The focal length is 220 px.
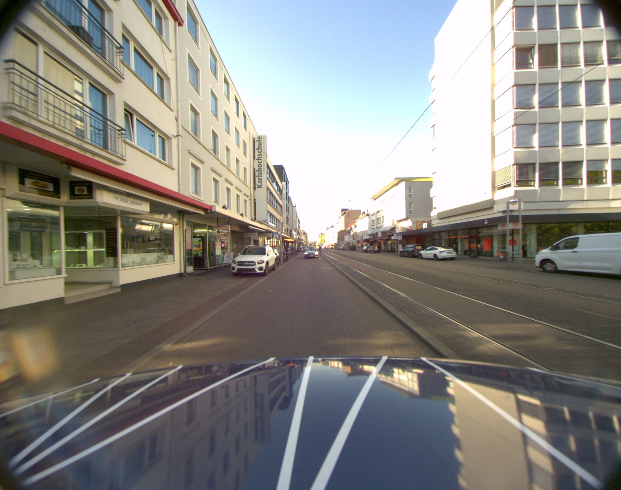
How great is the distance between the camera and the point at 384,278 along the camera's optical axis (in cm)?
1000

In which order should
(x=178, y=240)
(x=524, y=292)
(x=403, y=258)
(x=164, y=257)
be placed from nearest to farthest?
(x=524, y=292) → (x=164, y=257) → (x=178, y=240) → (x=403, y=258)

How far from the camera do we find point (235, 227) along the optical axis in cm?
1738

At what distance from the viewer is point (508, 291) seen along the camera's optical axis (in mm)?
7180

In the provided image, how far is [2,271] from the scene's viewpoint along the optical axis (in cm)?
465

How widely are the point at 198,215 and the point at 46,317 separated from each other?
5.98 meters

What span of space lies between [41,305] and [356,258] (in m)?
22.6

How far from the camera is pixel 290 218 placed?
67.4m

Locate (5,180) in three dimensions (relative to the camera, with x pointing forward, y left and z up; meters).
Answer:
(4.62, 6.50, 1.43)

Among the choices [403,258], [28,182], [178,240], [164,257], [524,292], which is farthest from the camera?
[403,258]

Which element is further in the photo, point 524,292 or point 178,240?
point 178,240

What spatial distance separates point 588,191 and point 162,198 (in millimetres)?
29263

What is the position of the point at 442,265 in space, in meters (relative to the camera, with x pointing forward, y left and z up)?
(17.73, -10.61, -1.44)

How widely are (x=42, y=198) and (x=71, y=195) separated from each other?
50cm

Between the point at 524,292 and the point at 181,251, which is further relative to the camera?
the point at 181,251

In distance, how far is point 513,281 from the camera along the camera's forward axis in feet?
31.9

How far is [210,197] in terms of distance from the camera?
563 inches

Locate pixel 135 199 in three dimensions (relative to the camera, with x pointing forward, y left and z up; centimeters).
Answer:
(650, 527, 144)

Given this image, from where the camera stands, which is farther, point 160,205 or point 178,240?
point 178,240

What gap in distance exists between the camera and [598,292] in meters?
7.42

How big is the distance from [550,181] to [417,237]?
20.7 m

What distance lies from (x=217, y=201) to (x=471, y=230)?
972 inches

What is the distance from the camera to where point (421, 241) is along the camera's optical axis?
38.2m
